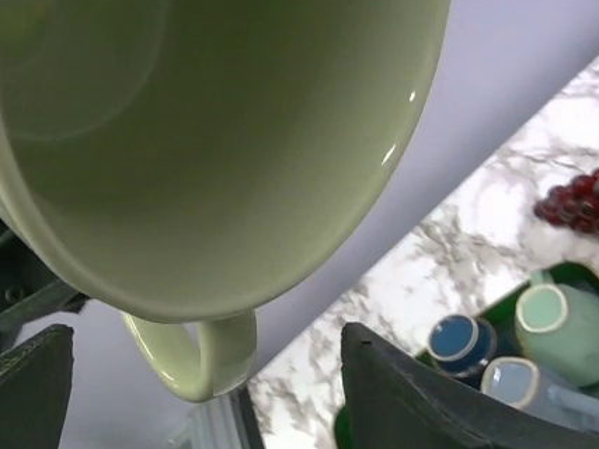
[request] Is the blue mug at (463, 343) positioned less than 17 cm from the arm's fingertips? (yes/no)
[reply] no
